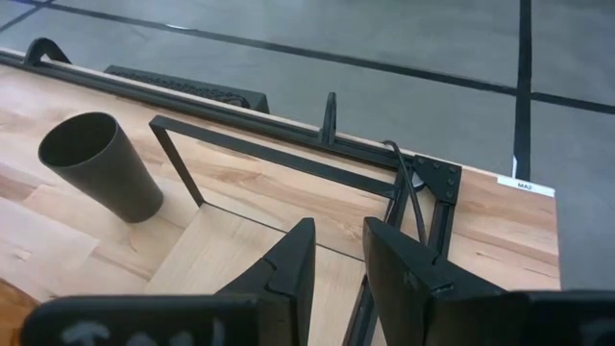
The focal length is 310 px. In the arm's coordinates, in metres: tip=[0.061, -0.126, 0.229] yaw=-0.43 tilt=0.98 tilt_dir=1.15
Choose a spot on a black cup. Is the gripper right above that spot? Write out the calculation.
Black cup: at (106, 176)
Going straight down, the gripper lands at: (324, 329)
Gap right in the picture ≈ -0.223 m
Gap up in the picture ≈ 0.135 m
Picture right, in the arm's axes = (cos(yaw), sin(yaw)) = (cos(-0.43), sin(-0.43)) = (0.909, -0.417)
Picture up, in the arm's axes = (-sin(yaw), cos(yaw)) = (0.417, 0.909)
Move = gap right · picture right + gap up · picture up = -0.223 · (0.909, -0.417) + 0.135 · (0.417, 0.909) = (-0.146, 0.216) m
New position = tip + move = (0.061, -0.126) + (-0.146, 0.216) = (-0.085, 0.090) m
Length of the move = √((-0.146)² + 0.216²) = 0.261 m
Lined up (within 0.02 m)? 0.261 ≥ 0.02, so no
